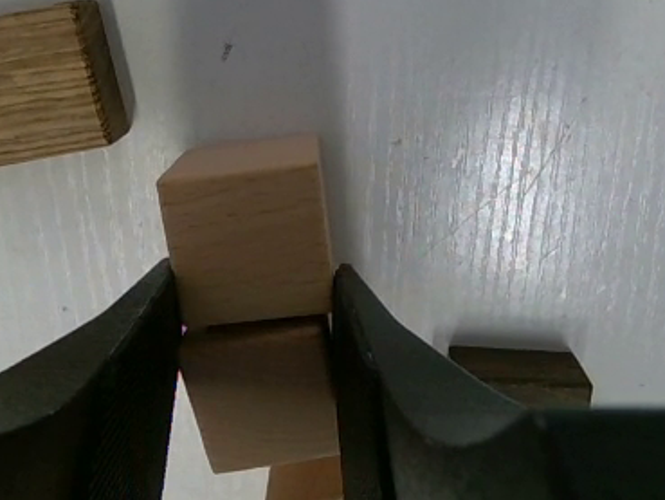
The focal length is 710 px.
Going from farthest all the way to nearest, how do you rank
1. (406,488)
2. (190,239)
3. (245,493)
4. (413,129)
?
(245,493)
(413,129)
(190,239)
(406,488)

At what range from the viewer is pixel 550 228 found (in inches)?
6.32

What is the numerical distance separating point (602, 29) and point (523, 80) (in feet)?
0.060

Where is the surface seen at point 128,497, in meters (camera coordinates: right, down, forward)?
(-0.028, 0.034, 0.099)

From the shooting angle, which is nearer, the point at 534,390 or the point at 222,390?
the point at 222,390

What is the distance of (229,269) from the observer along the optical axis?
0.131 meters

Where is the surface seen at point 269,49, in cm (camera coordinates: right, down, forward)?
(-1.3, -4.2, 14.6)

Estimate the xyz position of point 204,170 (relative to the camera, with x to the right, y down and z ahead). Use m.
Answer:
(-0.023, -0.015, 0.127)

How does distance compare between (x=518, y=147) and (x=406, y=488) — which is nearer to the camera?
(x=406, y=488)

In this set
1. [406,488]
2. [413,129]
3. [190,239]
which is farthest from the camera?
[413,129]

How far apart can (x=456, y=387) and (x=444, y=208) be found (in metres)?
0.078

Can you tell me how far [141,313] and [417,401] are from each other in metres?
0.050

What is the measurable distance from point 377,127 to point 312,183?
1.29 inches

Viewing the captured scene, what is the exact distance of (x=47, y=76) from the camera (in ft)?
0.439

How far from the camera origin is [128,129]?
0.152 metres

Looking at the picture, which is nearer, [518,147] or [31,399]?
[31,399]

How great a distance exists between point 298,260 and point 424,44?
0.053m

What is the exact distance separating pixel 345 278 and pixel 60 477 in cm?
7.1

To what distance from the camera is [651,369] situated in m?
0.174

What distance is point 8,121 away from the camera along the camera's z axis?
0.137 meters

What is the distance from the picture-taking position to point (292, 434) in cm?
14.4

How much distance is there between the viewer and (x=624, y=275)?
16.5cm

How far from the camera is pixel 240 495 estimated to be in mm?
190
